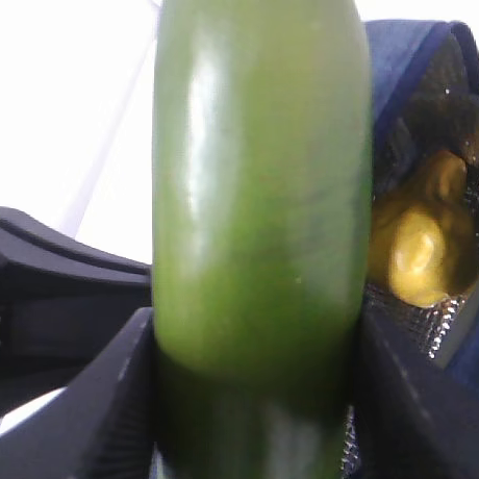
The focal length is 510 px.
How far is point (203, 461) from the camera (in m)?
0.098
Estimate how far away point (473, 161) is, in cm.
31.9
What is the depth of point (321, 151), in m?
0.086
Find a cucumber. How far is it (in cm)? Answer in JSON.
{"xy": [262, 98], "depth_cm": 8.2}
